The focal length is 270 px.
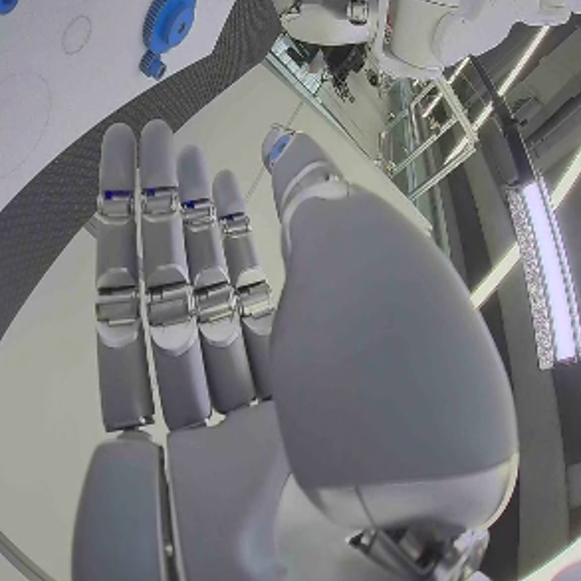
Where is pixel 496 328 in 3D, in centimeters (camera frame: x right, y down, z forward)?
(148.4, 27.3, 161.2)

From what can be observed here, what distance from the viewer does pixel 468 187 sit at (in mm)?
2293

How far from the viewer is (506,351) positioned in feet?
4.947

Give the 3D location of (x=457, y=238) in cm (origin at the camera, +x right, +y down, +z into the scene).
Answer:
(168.1, -37.4, 237.6)

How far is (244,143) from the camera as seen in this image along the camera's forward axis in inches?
41.58

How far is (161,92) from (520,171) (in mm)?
813

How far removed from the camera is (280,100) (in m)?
1.093

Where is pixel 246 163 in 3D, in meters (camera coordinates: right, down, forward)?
(-0.188, -0.422, 1.065)

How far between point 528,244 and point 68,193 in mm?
871

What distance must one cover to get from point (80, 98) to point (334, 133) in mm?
1190

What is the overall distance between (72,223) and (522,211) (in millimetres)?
905

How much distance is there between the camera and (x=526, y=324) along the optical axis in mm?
1360

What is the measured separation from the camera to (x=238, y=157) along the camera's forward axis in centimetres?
105.4

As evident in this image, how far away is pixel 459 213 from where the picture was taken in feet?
7.873

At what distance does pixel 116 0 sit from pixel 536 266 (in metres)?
0.819

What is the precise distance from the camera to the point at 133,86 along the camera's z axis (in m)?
0.207

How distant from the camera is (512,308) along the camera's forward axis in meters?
1.494

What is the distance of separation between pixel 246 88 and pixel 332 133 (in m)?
0.436
